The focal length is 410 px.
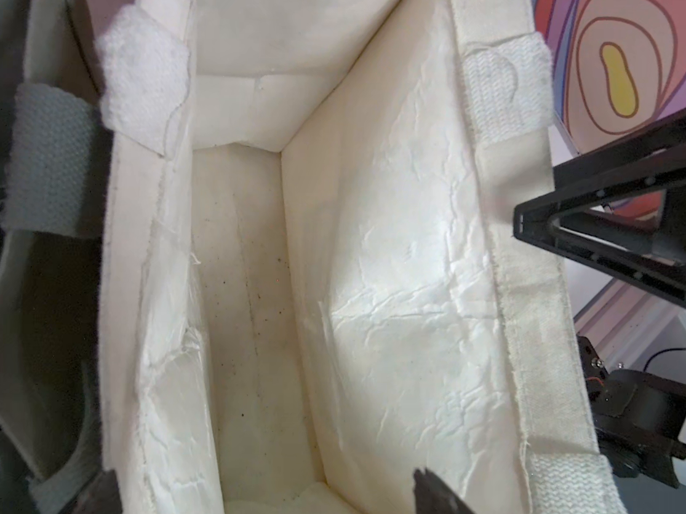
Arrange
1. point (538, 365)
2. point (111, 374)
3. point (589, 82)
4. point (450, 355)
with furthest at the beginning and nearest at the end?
point (589, 82) > point (450, 355) > point (538, 365) > point (111, 374)

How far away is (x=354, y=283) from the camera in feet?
0.926

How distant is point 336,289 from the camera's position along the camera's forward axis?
0.970ft

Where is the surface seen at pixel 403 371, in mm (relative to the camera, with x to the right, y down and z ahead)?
(34, 66, 266)

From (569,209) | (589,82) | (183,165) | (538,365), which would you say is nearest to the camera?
(183,165)

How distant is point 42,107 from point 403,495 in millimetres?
287

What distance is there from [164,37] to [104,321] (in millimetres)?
88

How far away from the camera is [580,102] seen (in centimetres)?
66.6

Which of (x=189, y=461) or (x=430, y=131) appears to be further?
(x=430, y=131)

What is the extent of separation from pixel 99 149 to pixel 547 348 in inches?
8.27

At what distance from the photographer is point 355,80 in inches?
10.73

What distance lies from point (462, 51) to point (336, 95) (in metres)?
0.104

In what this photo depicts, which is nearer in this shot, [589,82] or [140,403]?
[140,403]

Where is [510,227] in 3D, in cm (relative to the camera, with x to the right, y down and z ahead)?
(8.0, -1.4, 22.5)

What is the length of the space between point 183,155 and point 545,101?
16.6 cm

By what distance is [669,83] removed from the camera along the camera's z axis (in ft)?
1.908

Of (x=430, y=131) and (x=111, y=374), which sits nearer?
(x=111, y=374)

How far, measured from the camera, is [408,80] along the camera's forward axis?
9.18 inches

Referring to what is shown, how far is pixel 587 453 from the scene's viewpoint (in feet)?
0.670

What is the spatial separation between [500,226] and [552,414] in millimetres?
85

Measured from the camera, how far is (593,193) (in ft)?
0.630

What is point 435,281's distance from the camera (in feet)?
0.812

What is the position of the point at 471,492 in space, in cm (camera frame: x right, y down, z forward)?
(6.3, 11.4, 22.8)
